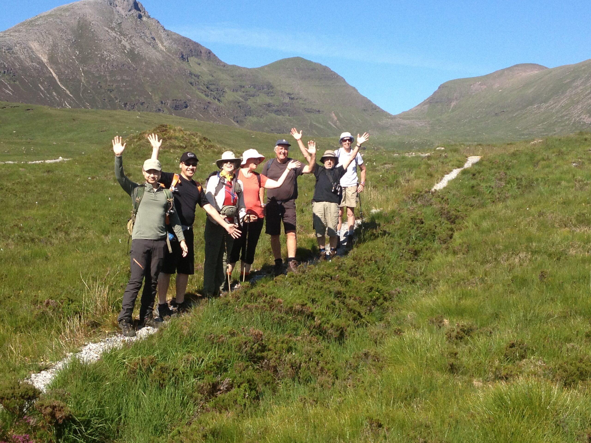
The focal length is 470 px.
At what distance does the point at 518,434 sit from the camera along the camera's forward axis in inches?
150

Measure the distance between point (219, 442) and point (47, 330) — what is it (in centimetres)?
417

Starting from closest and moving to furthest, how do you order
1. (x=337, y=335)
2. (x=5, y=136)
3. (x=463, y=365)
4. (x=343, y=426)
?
1. (x=343, y=426)
2. (x=463, y=365)
3. (x=337, y=335)
4. (x=5, y=136)

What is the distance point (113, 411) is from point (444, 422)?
10.4 ft

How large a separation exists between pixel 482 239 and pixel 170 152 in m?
24.3

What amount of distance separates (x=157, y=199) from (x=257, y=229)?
2659 mm

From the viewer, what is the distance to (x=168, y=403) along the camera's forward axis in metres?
4.92

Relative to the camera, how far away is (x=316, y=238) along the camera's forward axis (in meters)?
12.2

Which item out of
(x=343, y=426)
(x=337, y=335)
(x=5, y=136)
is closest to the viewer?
(x=343, y=426)

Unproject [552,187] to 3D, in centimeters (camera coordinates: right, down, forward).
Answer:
(855, -112, 1576)

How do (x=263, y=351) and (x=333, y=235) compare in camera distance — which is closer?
(x=263, y=351)

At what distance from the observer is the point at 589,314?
6094 millimetres

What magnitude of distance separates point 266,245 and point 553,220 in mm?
7068

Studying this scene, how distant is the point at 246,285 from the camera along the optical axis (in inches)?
326

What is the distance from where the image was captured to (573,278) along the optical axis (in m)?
7.33

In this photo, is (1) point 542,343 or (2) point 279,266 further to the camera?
(2) point 279,266

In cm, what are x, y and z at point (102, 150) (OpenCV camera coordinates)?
(-1221, -449, 3000)

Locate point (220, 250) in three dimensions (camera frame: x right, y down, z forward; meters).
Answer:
(-1.36, 0.52, 8.55)

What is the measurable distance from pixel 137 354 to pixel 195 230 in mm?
9732

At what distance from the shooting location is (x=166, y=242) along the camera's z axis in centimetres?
716

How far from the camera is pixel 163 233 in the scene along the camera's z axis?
276 inches

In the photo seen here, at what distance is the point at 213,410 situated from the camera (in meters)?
4.96

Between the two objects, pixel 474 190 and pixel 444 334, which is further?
pixel 474 190
